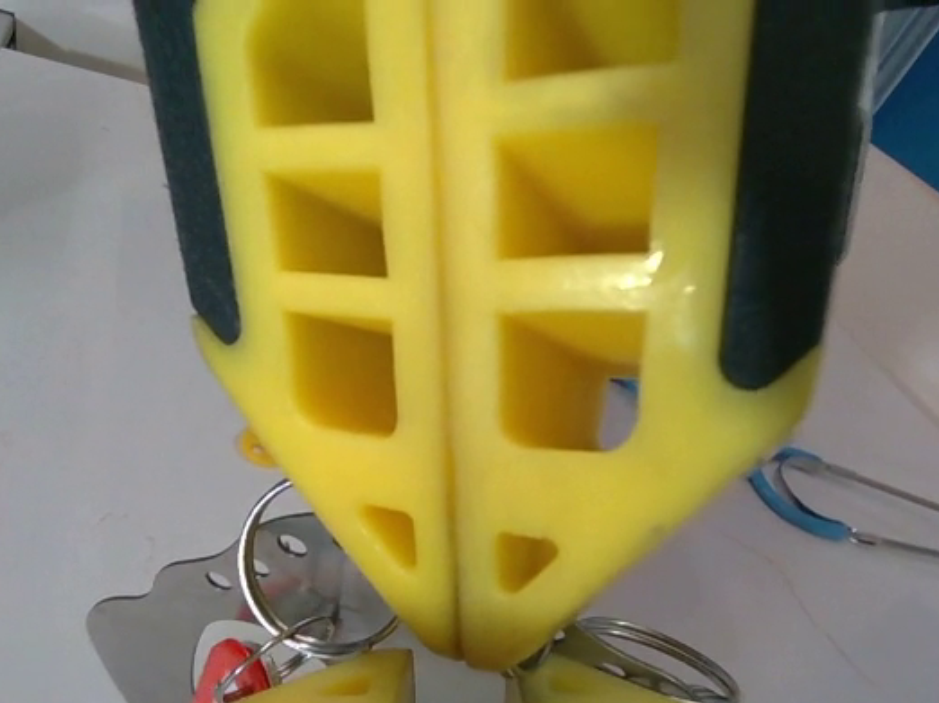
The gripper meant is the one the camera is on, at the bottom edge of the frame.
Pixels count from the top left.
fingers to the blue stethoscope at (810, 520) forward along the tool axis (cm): 27
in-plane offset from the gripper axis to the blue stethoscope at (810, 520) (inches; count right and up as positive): [+8, -6]
